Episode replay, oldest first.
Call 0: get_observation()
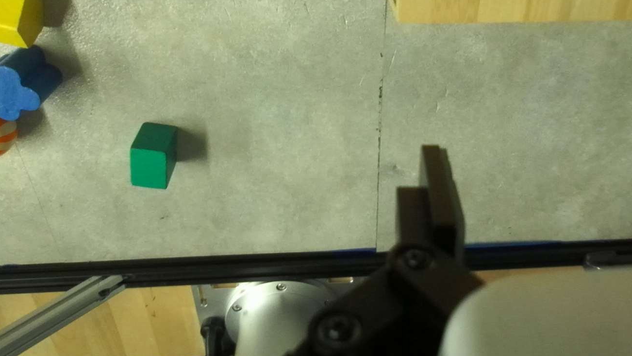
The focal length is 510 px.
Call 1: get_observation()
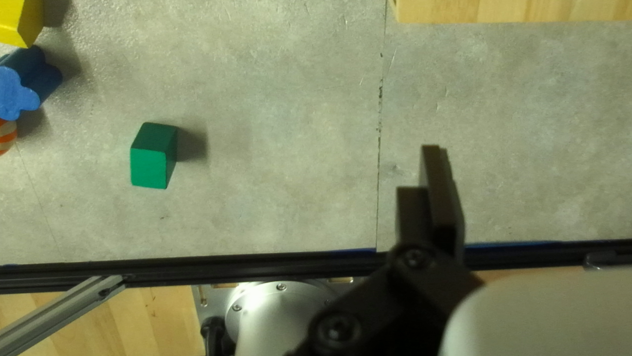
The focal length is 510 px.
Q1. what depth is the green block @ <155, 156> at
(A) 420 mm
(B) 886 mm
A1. A

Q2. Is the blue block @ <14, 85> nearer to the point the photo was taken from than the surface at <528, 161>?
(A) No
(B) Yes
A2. B

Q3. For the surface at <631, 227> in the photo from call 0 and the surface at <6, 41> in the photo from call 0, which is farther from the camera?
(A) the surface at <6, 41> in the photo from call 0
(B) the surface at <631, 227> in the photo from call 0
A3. B

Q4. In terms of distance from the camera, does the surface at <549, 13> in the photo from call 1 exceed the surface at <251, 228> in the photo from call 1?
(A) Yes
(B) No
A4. B

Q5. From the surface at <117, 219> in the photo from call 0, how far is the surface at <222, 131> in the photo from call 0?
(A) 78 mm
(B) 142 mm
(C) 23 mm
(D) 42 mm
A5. B

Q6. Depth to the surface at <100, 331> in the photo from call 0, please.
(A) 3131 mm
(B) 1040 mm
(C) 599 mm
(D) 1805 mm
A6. C

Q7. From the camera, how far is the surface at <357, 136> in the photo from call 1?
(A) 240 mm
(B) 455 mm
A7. B

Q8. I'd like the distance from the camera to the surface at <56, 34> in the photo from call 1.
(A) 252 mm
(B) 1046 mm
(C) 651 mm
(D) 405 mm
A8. D

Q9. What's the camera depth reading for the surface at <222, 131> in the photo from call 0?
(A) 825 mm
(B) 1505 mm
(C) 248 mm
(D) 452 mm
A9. D

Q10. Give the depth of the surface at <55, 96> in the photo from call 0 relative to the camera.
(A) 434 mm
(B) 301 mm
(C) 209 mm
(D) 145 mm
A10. A

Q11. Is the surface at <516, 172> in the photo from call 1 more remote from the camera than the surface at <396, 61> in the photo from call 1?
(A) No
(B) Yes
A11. B

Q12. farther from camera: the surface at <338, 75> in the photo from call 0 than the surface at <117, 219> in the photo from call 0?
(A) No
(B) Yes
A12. A

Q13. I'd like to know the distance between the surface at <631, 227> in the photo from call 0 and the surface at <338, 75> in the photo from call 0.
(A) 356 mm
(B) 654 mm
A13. A

